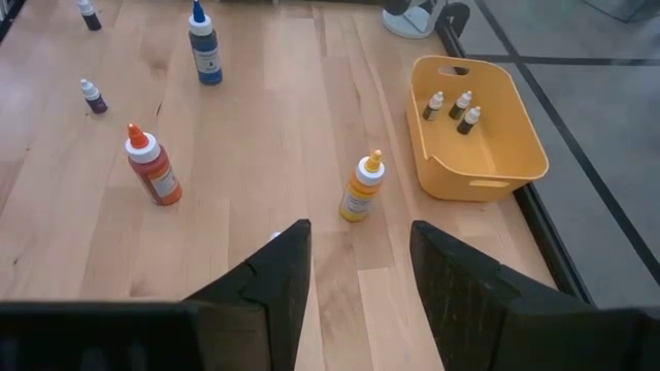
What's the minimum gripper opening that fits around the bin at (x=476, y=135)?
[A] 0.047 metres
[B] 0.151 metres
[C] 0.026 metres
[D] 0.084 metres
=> [B] 0.151 metres
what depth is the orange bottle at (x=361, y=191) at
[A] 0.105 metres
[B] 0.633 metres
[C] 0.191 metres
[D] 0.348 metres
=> [D] 0.348 metres
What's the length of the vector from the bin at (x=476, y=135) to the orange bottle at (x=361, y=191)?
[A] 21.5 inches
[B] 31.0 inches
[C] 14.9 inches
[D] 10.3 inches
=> [D] 10.3 inches
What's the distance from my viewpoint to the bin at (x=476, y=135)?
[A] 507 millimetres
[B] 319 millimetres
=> [A] 507 millimetres
